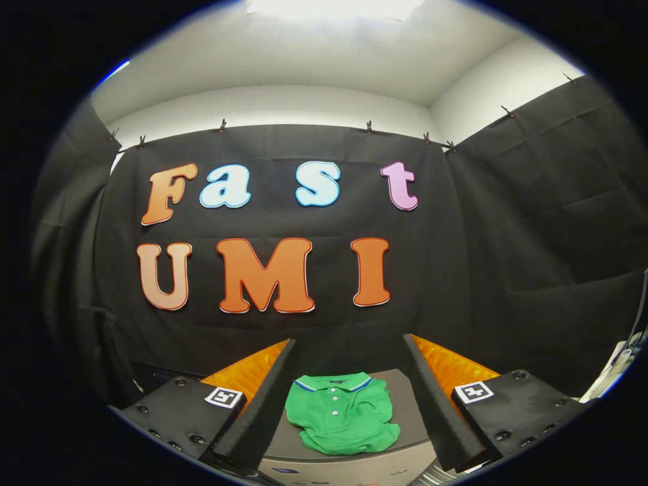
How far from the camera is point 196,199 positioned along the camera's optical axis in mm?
893

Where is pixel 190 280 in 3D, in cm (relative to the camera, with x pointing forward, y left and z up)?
(80.5, 58.9, -18.1)

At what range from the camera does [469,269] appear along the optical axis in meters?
1.036

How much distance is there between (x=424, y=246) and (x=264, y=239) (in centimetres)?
77.9

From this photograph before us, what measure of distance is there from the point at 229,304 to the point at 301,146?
0.956 metres

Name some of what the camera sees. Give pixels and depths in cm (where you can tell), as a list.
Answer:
- black cloth wall (519,236): 72.4 cm
- small green shirt (341,414)

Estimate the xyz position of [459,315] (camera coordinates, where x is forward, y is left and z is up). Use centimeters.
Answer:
(97.3, -74.0, -46.7)

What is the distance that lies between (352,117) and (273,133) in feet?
4.151

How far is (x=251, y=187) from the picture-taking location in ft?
3.123

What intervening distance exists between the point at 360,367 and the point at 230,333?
23.96 inches

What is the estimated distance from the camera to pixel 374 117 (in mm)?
1911

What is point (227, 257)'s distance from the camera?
33.58 inches

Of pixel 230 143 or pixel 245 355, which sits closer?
pixel 245 355

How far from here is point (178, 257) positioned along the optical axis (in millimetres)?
816

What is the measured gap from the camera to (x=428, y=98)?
1845 millimetres

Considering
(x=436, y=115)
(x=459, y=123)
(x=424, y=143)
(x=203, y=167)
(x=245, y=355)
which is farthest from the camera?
(x=436, y=115)

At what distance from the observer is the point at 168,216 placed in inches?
33.42

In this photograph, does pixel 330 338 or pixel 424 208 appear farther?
pixel 424 208
